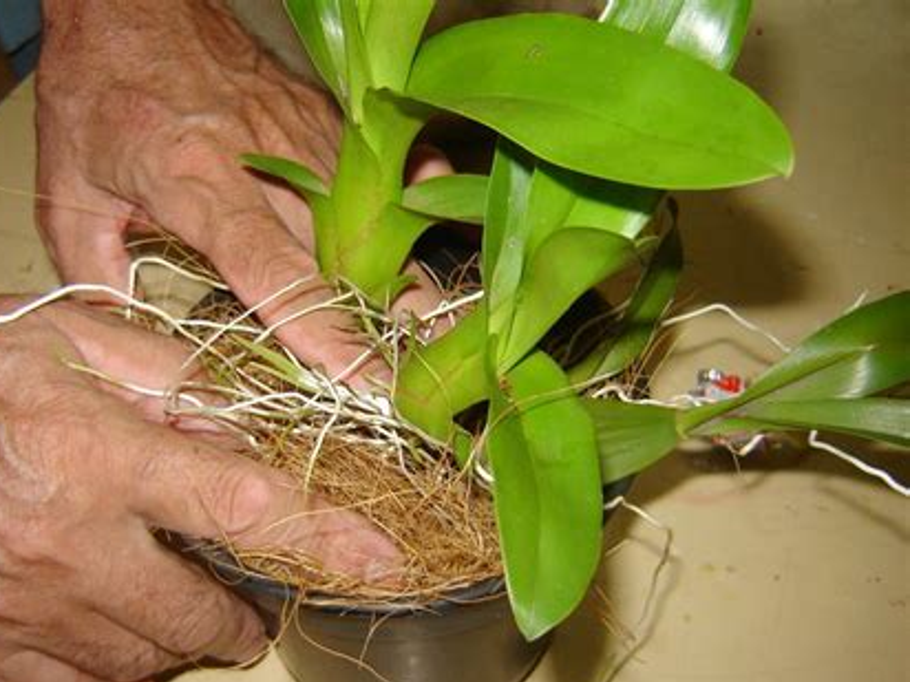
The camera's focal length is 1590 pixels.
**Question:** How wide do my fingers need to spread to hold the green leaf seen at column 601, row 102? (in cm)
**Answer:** 3.8 cm

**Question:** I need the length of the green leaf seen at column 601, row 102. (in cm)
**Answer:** 9.9 cm

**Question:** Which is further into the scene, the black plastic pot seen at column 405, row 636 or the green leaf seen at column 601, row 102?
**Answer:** The black plastic pot

